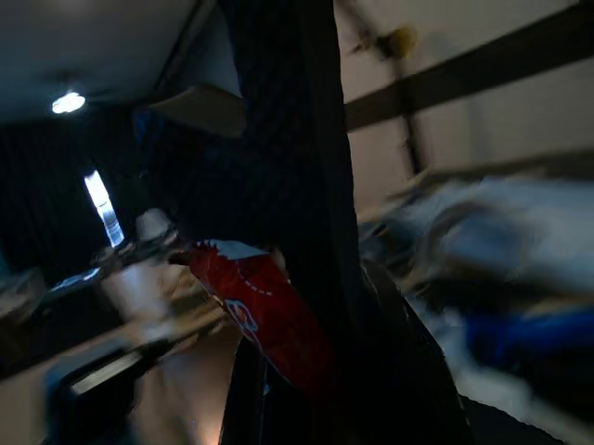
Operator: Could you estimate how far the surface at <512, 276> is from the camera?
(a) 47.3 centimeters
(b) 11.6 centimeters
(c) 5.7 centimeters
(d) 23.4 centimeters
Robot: d
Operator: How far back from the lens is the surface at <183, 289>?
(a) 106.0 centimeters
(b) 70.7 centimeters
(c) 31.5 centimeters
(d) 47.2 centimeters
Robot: b
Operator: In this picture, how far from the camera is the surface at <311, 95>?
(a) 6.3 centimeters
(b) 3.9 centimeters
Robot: a
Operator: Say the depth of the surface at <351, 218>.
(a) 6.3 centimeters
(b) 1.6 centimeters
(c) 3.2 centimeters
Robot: a
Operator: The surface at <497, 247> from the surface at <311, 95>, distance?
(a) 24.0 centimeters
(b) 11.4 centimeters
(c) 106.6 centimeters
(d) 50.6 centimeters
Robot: a
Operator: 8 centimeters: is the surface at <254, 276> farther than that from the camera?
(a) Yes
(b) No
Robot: b
